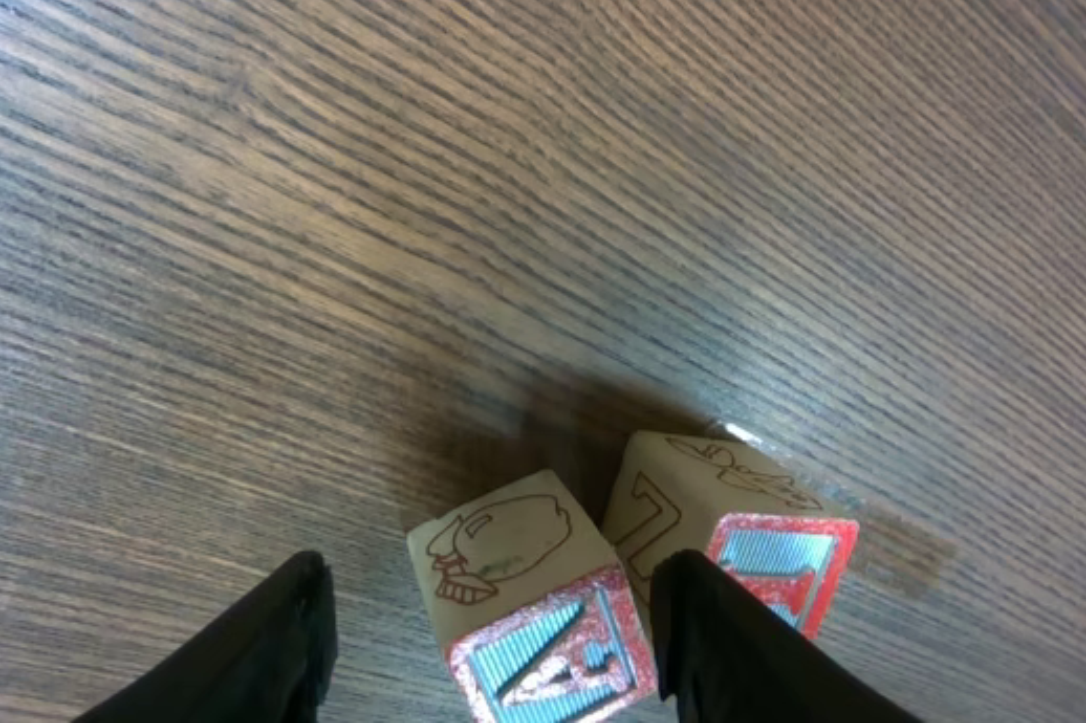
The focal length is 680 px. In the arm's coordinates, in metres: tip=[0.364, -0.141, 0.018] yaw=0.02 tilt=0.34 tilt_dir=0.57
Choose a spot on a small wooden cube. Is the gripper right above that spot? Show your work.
Small wooden cube: at (525, 585)
Where the gripper would land: (456, 499)
Error right in the image ≈ 0.006 m
Error up in the image ≈ -0.004 m
Image right, in the arm's axes = (cos(yaw), sin(yaw)) = (cos(0.02), sin(0.02)) = (1.000, 0.020)
Image up, in the arm's axes = (-sin(yaw), cos(yaw)) = (-0.020, 1.000)
Move = error right * image right + error up * image up = 0.006 * (1.000, 0.020) + (-0.004) * (-0.020, 1.000) = (0.006, -0.004) m
New position = tip + move = (0.364, -0.141) + (0.006, -0.004) = (0.370, -0.145) m
Length of the move = sqrt(0.006^2 + (-0.004)^2) = 0.007 m
Lined up (within 0.02 m)? 0.007 < 0.02, so yes
